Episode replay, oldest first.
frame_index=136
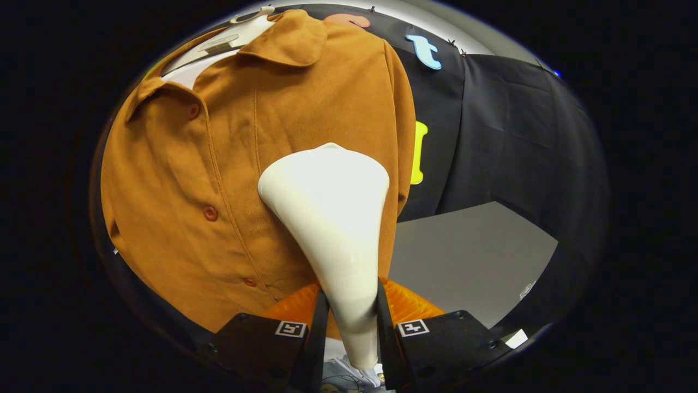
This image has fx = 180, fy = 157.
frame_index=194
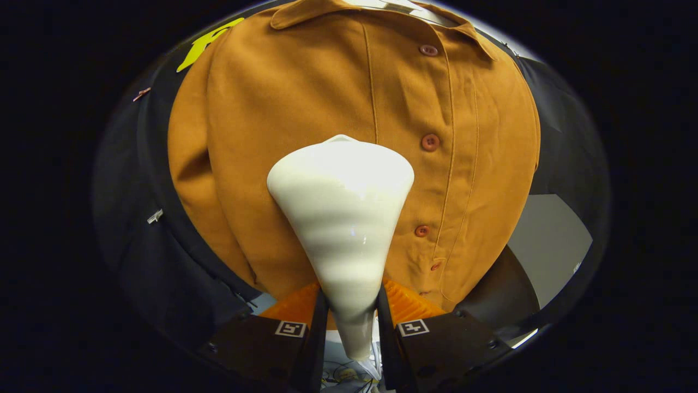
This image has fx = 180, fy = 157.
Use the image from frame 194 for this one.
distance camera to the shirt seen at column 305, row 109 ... 10.0 cm
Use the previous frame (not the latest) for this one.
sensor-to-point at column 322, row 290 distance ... 11.3 cm
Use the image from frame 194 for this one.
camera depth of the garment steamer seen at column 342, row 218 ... 10.6 cm
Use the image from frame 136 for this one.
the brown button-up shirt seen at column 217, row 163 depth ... 10.4 cm
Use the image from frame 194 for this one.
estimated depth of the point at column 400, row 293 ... 10.8 cm
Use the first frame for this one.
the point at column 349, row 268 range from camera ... 10.4 cm
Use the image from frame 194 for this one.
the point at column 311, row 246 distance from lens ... 11.1 cm
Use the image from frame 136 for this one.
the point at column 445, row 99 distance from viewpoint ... 62.0 cm
